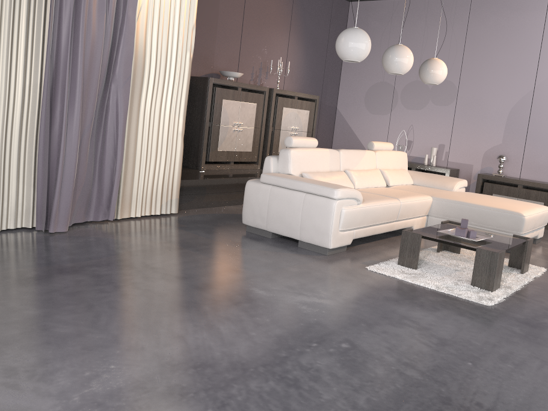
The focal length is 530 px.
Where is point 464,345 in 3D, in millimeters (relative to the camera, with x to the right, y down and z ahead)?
(946, 693, 2710)

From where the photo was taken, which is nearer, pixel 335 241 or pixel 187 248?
pixel 187 248

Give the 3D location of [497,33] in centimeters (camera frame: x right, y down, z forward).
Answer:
(305, -235, 721)

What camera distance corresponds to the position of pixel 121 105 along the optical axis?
412 centimetres

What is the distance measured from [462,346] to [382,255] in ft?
5.55

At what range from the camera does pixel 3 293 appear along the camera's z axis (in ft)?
8.77

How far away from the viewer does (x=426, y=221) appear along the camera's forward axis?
5.46 metres

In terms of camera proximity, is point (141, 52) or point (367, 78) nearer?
point (141, 52)

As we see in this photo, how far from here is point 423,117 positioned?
7938 mm

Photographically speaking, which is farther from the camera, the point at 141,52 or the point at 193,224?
the point at 193,224

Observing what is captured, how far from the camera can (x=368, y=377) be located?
2.26 meters

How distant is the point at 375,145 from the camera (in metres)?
5.93

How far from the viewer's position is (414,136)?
8049mm

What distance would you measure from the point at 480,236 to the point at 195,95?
3.59 meters

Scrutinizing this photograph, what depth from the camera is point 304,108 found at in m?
7.49

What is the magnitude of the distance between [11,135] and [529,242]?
3.95 meters

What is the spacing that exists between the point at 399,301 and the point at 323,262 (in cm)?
79

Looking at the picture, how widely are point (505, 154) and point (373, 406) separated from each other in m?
6.09

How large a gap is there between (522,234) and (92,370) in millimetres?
4260

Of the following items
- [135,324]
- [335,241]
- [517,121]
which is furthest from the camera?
[517,121]

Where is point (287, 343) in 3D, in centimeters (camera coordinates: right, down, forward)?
(6, 63, 249)

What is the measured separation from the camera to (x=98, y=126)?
4.16 metres

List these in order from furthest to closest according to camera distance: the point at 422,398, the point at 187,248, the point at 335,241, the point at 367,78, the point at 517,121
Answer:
1. the point at 367,78
2. the point at 517,121
3. the point at 335,241
4. the point at 187,248
5. the point at 422,398
